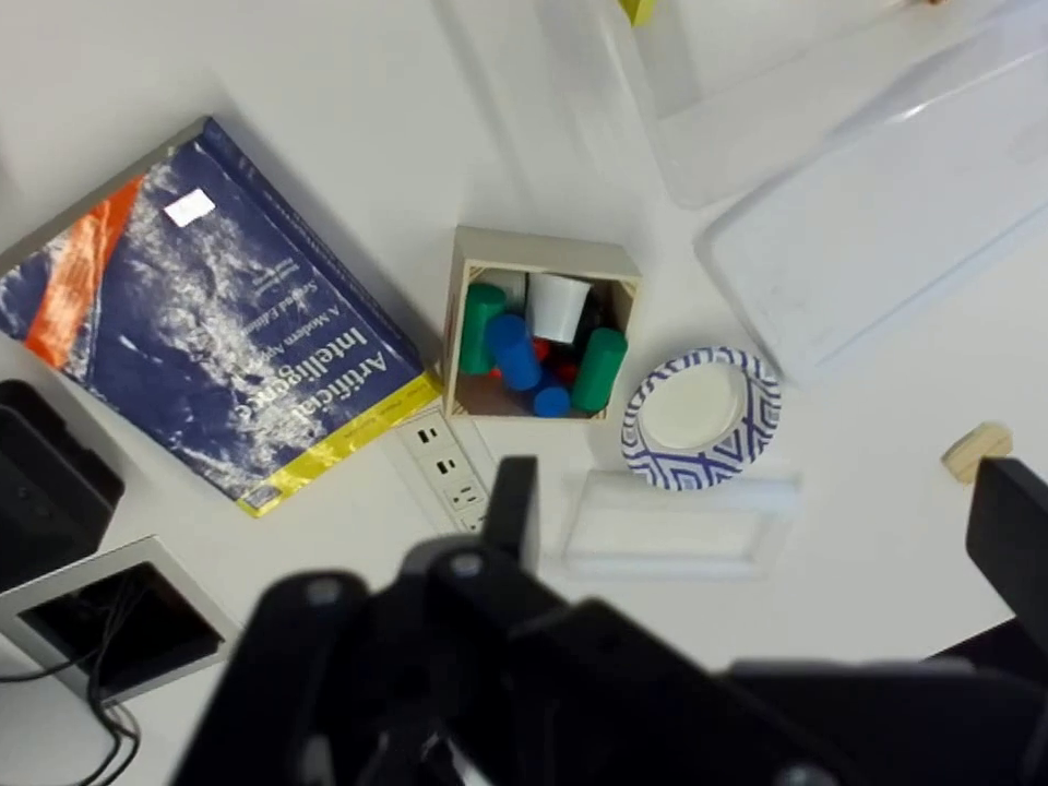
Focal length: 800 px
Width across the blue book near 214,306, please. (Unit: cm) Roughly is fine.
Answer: 24 centimeters
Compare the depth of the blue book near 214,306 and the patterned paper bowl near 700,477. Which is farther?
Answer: The patterned paper bowl
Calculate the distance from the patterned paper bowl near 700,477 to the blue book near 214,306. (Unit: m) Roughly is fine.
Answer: 0.45 meters
